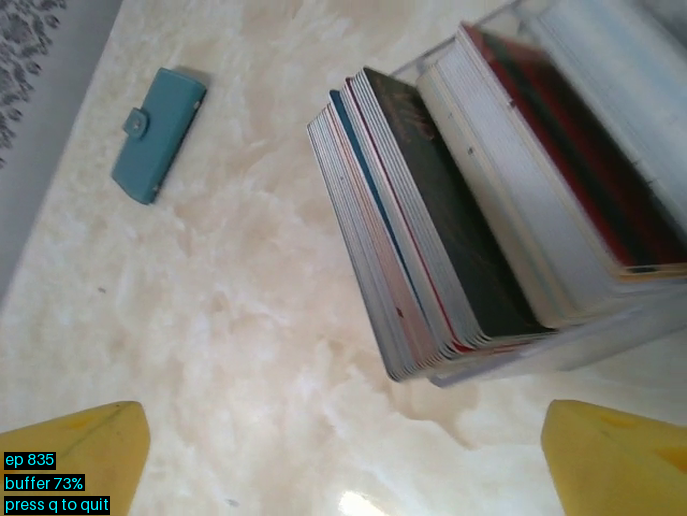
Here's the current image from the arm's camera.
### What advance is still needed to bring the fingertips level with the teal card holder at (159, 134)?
10.7 inches.

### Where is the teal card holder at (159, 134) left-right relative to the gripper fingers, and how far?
5.7 inches left.

